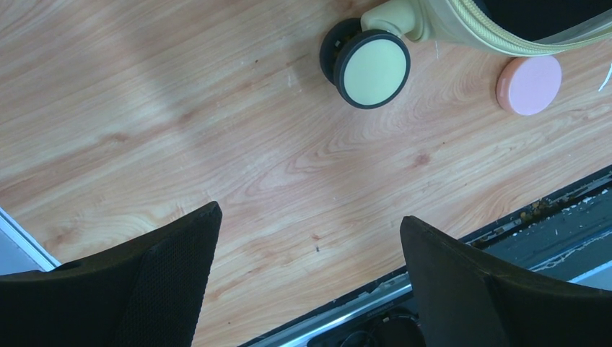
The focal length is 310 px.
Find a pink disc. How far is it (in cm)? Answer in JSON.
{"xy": [529, 84], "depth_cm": 28.0}
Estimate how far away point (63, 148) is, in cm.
24.4
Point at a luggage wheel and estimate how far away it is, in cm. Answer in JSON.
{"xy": [371, 69], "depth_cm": 21.3}
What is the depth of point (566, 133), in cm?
32.8
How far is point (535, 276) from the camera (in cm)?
7.9
